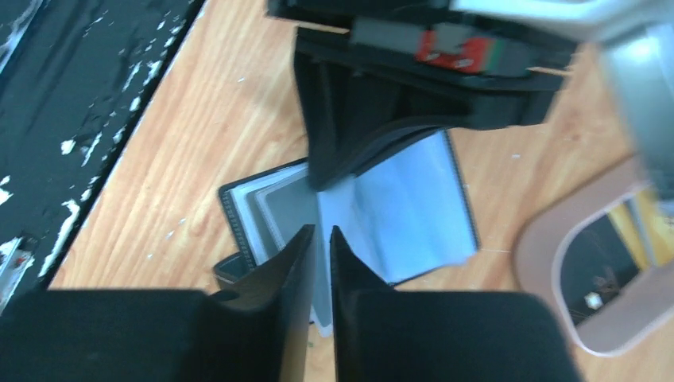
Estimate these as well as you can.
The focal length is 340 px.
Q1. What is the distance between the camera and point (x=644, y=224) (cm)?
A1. 27.2 cm

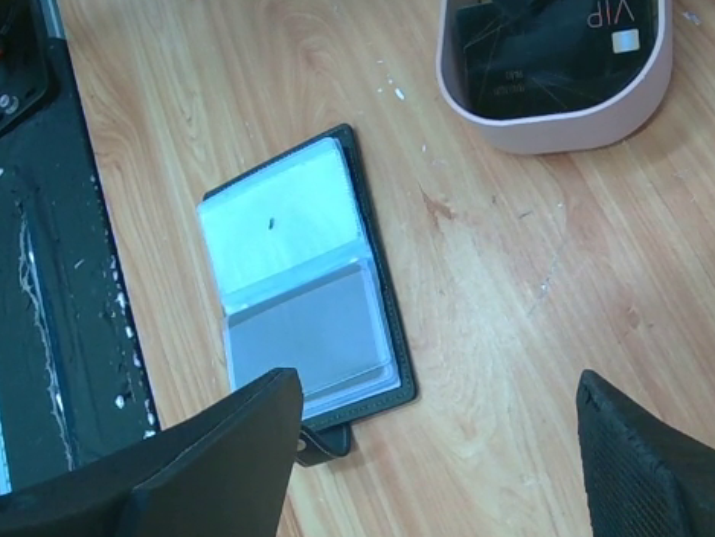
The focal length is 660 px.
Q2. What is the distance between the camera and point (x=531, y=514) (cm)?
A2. 27.2 cm

